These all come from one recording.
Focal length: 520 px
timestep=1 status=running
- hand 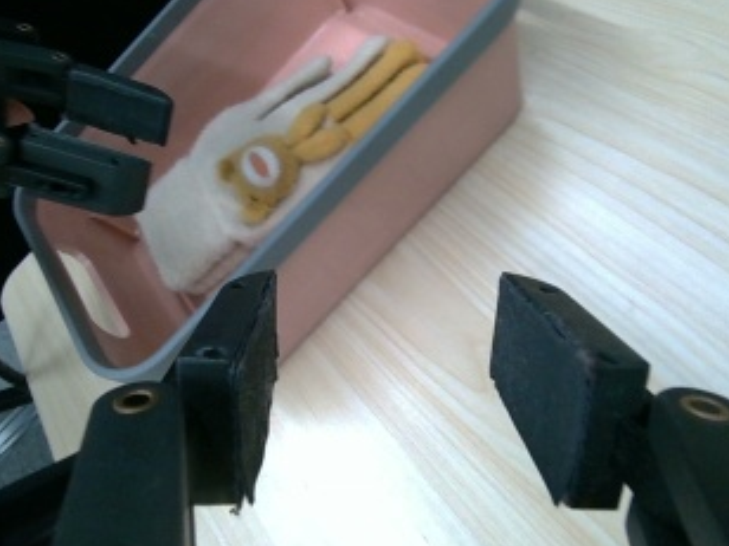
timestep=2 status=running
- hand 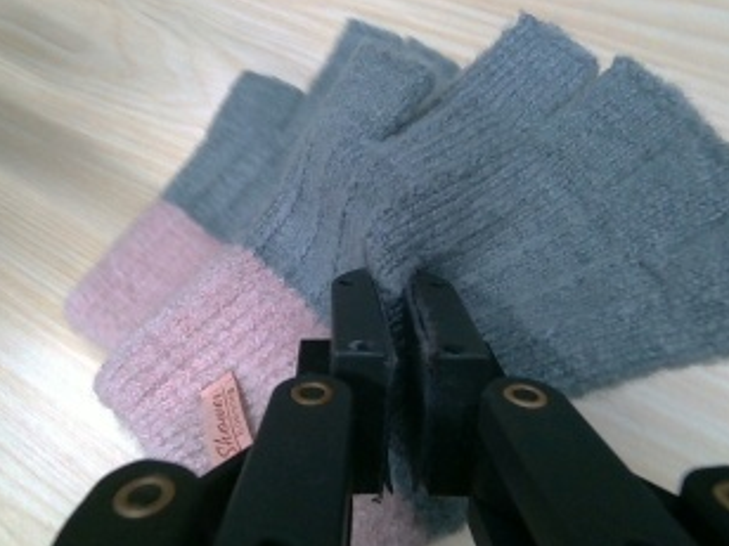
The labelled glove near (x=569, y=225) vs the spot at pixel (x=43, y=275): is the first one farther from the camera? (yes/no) no
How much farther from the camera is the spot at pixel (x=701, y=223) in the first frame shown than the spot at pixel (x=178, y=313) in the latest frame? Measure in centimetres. 13.4
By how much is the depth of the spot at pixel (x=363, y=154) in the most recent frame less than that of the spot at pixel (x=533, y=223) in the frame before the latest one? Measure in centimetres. 15.5
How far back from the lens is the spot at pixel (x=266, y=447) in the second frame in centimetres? 5.7
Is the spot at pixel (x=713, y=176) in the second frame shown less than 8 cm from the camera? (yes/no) no
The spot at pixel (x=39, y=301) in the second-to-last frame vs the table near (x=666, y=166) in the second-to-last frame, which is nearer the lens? table near (x=666, y=166) in the second-to-last frame
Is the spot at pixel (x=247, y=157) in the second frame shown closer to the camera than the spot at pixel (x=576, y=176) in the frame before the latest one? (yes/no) yes
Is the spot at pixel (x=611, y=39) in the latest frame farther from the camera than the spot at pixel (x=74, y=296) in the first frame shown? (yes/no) no
